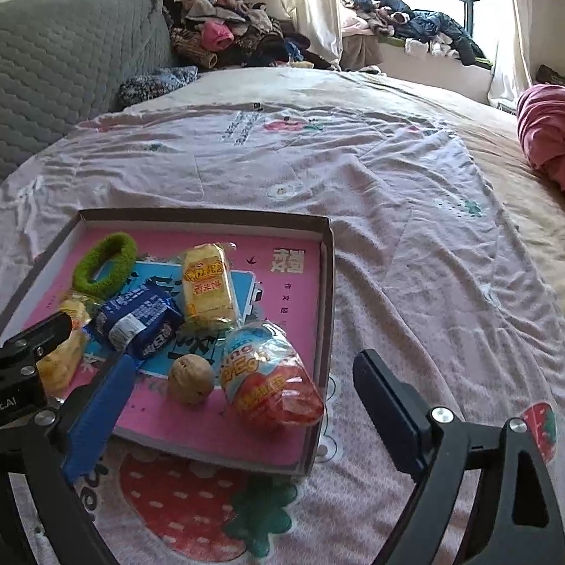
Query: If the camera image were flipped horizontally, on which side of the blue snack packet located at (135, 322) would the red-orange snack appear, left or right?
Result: left
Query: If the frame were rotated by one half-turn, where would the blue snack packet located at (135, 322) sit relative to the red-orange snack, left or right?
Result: right
